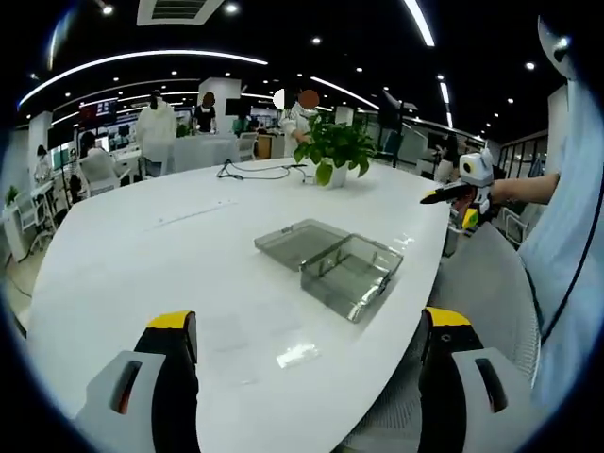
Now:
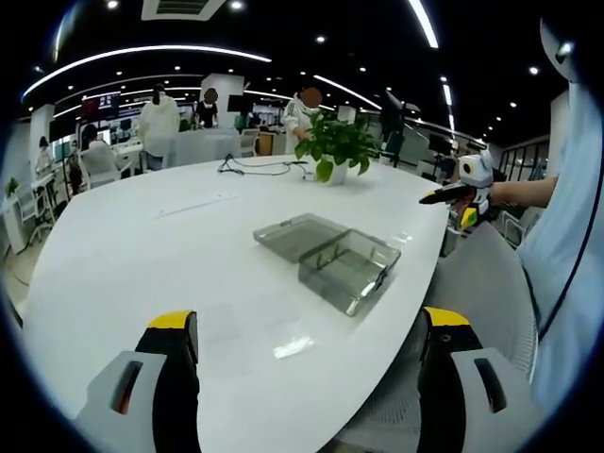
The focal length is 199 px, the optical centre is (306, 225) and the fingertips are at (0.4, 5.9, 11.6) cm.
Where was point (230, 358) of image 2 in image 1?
[233, 367]
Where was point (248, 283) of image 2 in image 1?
[250, 292]
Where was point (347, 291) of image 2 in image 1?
[350, 297]
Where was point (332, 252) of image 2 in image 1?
[334, 258]
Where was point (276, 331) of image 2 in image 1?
[279, 340]
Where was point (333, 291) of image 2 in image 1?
[336, 297]
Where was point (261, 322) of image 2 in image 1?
[264, 331]
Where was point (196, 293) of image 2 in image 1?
[198, 302]
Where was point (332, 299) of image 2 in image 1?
[335, 306]
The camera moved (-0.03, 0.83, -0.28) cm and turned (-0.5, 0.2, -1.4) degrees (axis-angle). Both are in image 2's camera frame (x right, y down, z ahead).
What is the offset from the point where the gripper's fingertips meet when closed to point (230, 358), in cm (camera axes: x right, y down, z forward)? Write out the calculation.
Same point in image 1: (233, 367)
Lens distortion: too large to triangulate
Depth by eye ~ 17.9 cm
Right of the camera ~ -8.8 cm
Down from the camera ~ 15.3 cm
Offset = (right, down, depth) - fingertips = (-8.8, 15.3, 17.9) - (0.4, 5.9, 11.6) = (-9.2, 9.4, 6.3) cm
Between the fingers? no
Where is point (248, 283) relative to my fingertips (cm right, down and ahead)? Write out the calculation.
Same point in image 1: (250, 292)
Lens distortion: small
Without the rotation = (250, 292) rotated by (0.5, -0.2, 1.4) degrees = (248, 289)
Disparity in y = 289 - 283 = 6 px, too small to triangulate
Depth by eye ~ 29.4 cm
Right of the camera ~ -9.1 cm
Down from the camera ~ 9.2 cm
Offset = (right, down, depth) - fingertips = (-9.1, 9.2, 29.4) - (0.4, 5.9, 11.6) = (-9.5, 3.3, 17.8) cm
Between the fingers? no
